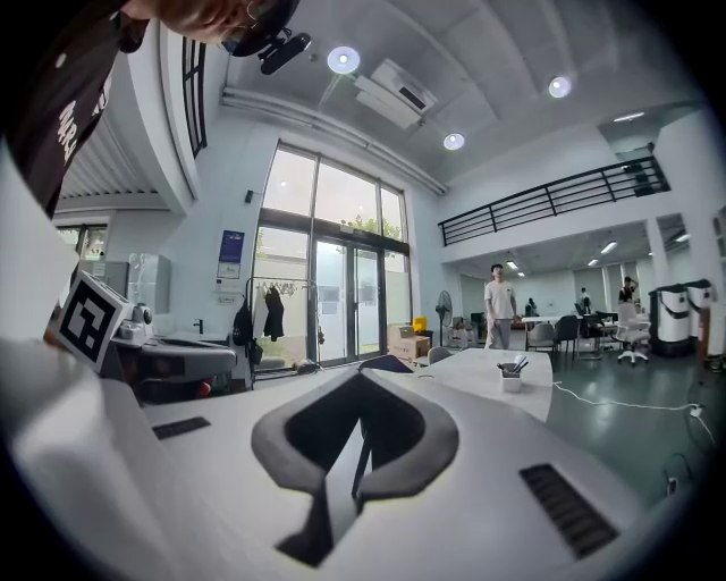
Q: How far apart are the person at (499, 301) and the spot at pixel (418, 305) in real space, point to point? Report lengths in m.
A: roughly 1.88 metres
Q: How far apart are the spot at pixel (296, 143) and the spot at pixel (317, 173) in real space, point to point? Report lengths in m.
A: roughly 0.82 metres
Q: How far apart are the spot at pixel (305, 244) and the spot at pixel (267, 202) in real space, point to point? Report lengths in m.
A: roughly 1.01 metres
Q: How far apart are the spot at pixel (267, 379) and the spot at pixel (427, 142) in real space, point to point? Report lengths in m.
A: roughly 6.59 metres
